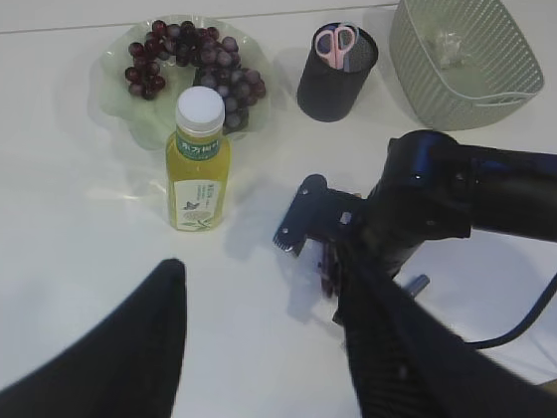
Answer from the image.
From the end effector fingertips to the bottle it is 32.3cm.
